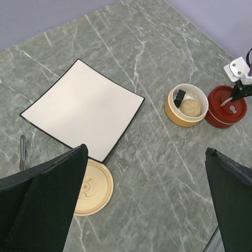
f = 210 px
[INFO] the beige ball located at (x=190, y=107) lateral offset from jaws: Right 10.0 centimetres
[INFO] lateral correction for the dark sushi roll located at (x=179, y=96): Right
[INFO] the open beige bowl located at (x=172, y=111) horizontal offset from tool tip: Right 4.9 centimetres
[INFO] the dark sushi roll located at (x=179, y=96) offset from the gripper tips along pointing direction: 33.6 centimetres
[INFO] the beige ball located at (x=190, y=107) forward distance from tips along the approach axis: 31.6 centimetres
